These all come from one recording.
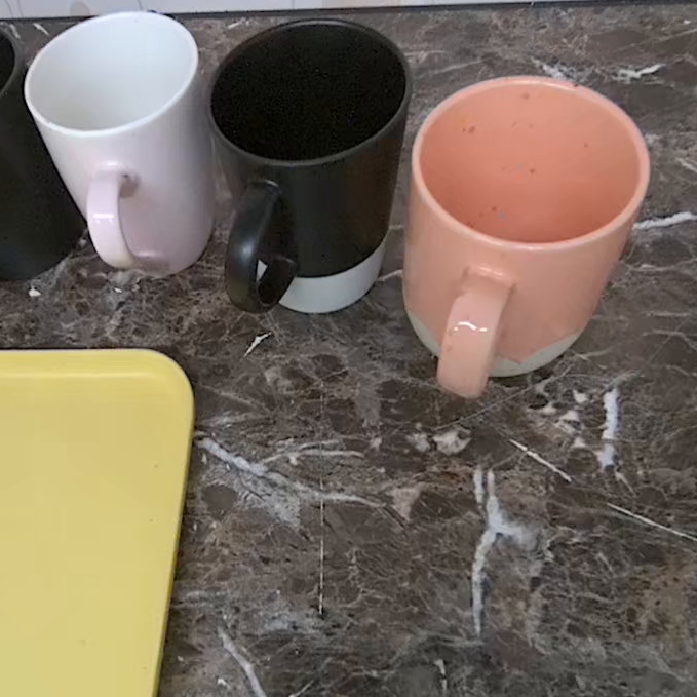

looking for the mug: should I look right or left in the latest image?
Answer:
right
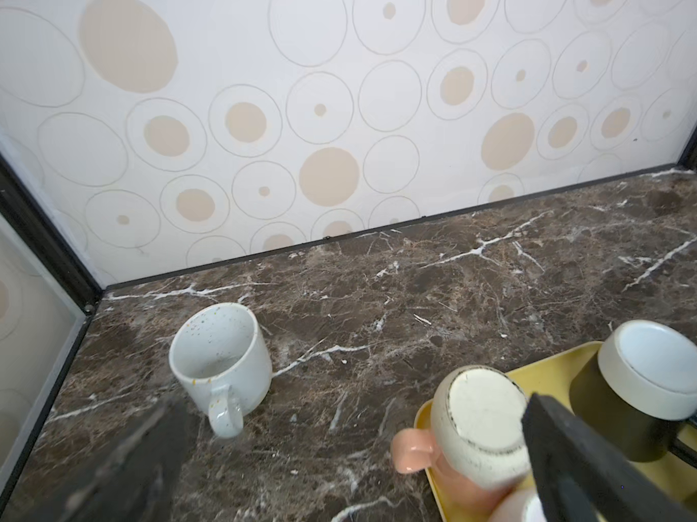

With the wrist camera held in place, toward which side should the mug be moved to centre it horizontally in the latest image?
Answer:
right
